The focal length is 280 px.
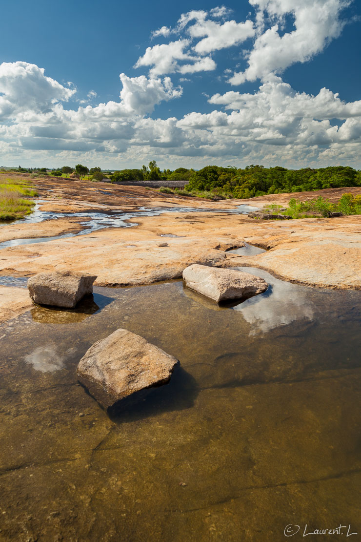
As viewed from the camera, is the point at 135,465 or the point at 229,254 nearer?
the point at 135,465

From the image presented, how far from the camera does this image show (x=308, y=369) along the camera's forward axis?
3.39 metres

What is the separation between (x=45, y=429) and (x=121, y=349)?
1.07 meters

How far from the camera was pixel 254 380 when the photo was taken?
3.21 meters

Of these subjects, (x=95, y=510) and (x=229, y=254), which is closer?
(x=95, y=510)

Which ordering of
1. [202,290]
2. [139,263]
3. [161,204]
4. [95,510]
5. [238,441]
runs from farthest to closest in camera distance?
[161,204]
[139,263]
[202,290]
[238,441]
[95,510]

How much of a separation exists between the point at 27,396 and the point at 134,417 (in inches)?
47.6

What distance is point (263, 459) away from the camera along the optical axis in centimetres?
230

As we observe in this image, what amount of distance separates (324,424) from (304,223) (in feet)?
45.8

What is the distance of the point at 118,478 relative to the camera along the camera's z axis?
7.13 ft

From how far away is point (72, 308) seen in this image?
512cm

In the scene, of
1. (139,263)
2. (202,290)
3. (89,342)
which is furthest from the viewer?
(139,263)

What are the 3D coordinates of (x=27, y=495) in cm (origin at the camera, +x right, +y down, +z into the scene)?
(-111, 162, 204)

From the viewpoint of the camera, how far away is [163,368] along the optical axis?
10.4 feet

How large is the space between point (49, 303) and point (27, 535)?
3.73 m

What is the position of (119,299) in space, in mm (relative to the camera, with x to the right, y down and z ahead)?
(-1190, 550, 5520)

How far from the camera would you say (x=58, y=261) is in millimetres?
7367

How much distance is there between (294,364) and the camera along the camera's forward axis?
349 centimetres

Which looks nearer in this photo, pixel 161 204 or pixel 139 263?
pixel 139 263

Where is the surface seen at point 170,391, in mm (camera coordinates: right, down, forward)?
(-113, 1301, 3047)

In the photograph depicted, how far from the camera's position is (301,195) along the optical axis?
1636 inches

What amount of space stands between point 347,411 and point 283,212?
20778 millimetres

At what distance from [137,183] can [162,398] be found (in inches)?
2285
